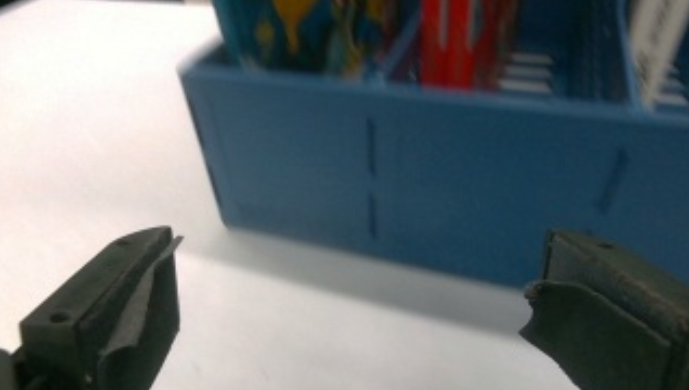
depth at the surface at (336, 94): 181 mm.
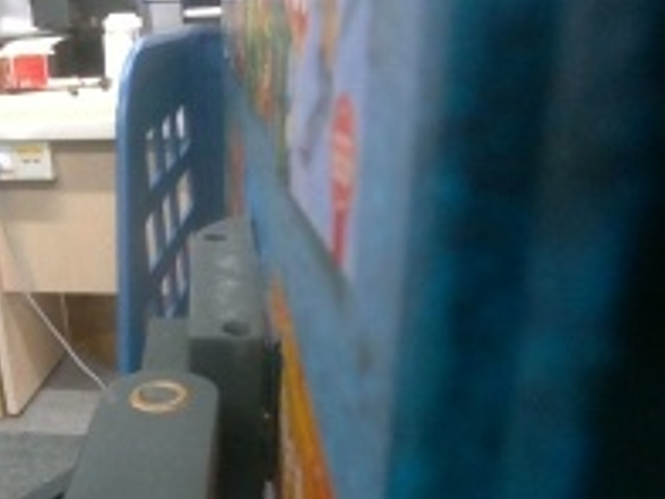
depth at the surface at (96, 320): 1743 mm.
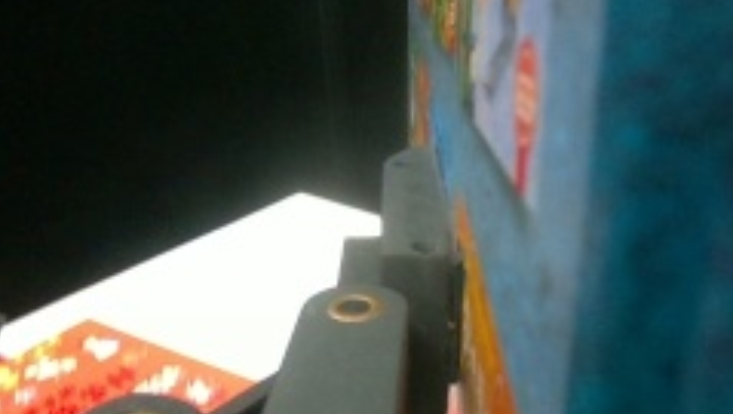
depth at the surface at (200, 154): 1482 mm.
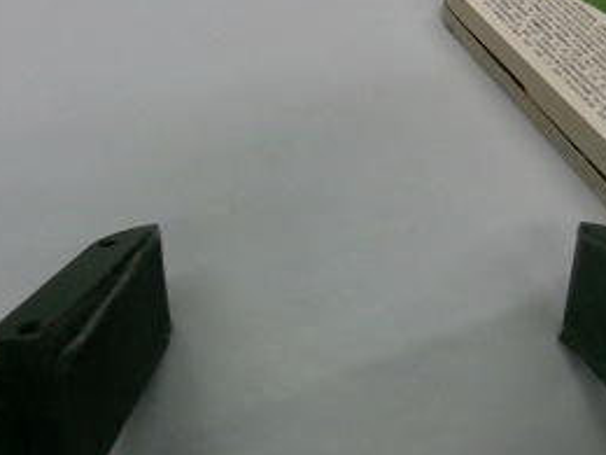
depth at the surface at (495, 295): 104 mm.
